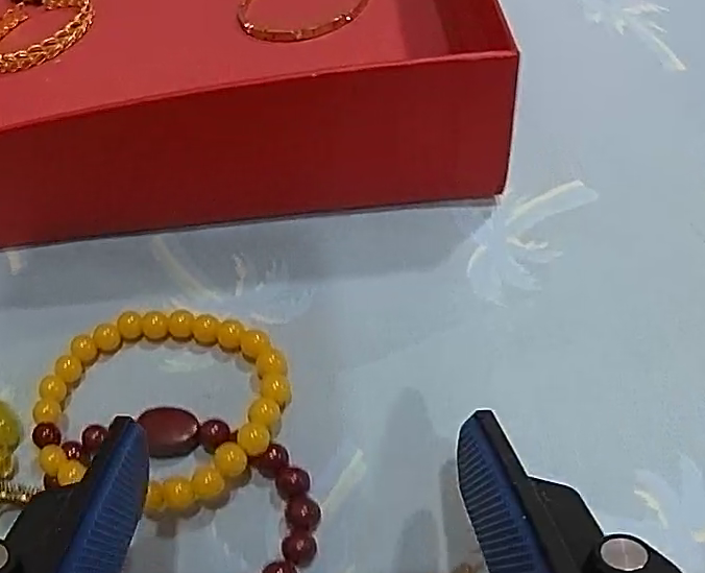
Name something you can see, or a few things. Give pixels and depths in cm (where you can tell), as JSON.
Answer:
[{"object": "red tray", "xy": [154, 184], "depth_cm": 17.2}, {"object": "orange bead bracelet", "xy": [165, 392]}, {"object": "dark red bead bracelet", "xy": [238, 559]}]

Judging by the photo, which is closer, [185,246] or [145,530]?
[145,530]

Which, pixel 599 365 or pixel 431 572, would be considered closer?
pixel 431 572

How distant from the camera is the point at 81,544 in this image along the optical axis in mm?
81

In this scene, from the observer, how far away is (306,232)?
0.606 ft

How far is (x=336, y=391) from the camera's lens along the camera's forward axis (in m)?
0.158

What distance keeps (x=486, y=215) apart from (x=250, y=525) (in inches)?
4.17

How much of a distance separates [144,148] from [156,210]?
2.6 centimetres

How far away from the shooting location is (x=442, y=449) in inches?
5.80

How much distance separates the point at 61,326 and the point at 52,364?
0.013 m

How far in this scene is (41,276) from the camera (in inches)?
7.33

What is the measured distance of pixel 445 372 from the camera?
15.8cm

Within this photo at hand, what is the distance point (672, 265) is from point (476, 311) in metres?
0.060

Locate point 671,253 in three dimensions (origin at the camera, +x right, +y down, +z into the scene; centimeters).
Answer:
(9.2, -0.9, 17.0)

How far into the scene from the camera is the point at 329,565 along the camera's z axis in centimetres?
13.4

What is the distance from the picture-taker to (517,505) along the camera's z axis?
9.1 centimetres

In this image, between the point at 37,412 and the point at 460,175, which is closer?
the point at 37,412

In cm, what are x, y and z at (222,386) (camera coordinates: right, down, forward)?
(-3.3, 2.6, 16.2)
